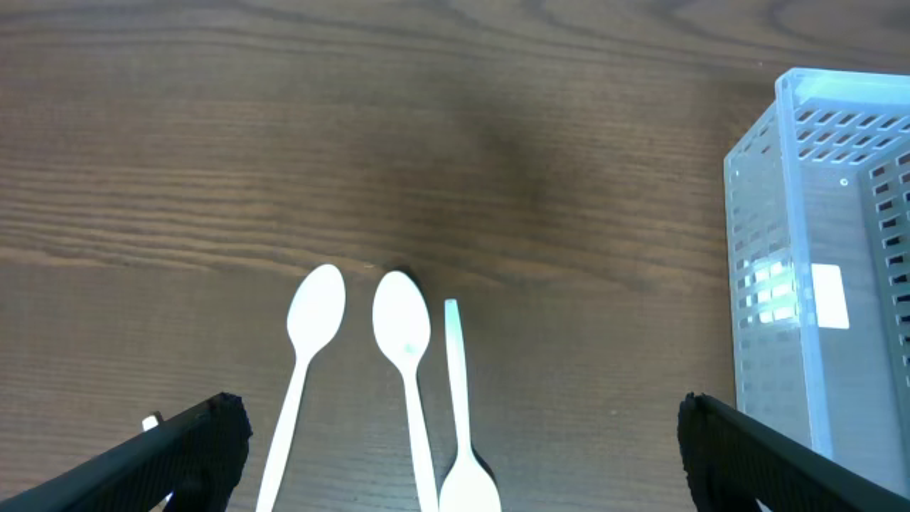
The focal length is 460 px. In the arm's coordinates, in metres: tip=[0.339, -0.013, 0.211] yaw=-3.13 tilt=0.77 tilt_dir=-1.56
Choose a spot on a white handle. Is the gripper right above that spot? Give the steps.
White handle: pixel (424, 475)
Going straight down, the gripper lands at: (454, 409)
Gap right in the picture ~ -0.019 m
Gap up in the picture ~ -0.041 m
Picture right, in the arm's axes = (cos(yaw), sin(yaw)) = (cos(-3.13), sin(-3.13)) = (-1.000, -0.012)
Picture up, in the arm's axes = (-sin(yaw), cos(yaw)) = (0.012, -1.000)
Move = gap right * picture right + gap up * picture up = -0.019 * (-1.000, -0.012) + (-0.041) * (0.012, -1.000) = (0.019, 0.041) m
Target = tip + move = (0.339, -0.013) + (0.019, 0.041) = (0.358, 0.028) m
Distance to move = sqrt(0.019**2 + 0.041**2) = 0.045 m
Lined up (within 0.02 m)? 0.045 >= 0.02, so no
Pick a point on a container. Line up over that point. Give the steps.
Container: pixel (816, 165)
Going straight down, the gripper lands at: (454, 409)
Gap right in the picture ~ 0.272 m
Gap up in the picture ~ 0.176 m
Picture right, in the arm's axes = (cos(yaw), sin(yaw)) = (cos(-3.13), sin(-3.13)) = (-1.000, -0.012)
Picture up, in the arm's axes = (-sin(yaw), cos(yaw)) = (0.012, -1.000)
Move = gap right * picture right + gap up * picture up = 0.272 * (-1.000, -0.012) + 0.176 * (0.012, -1.000) = (-0.270, -0.179) m
Target = tip + move = (0.339, -0.013) + (-0.270, -0.179) = (0.069, -0.192) m
Distance to move = sqrt((-0.270)**2 + (-0.179)**2) = 0.324 m
Lined up before the move (within 0.02 m)? 0.324 >= 0.02, so no
